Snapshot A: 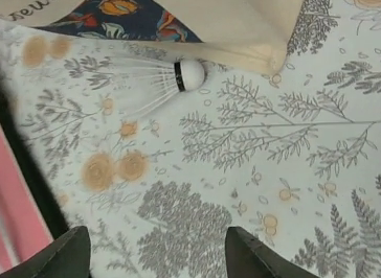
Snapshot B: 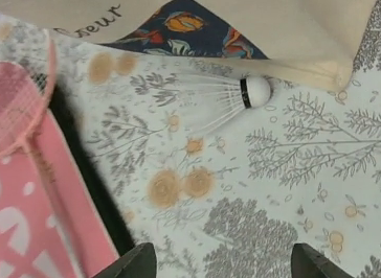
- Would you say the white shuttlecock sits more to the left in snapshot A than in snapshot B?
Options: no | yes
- yes
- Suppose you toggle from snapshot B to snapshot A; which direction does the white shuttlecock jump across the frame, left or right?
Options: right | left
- left
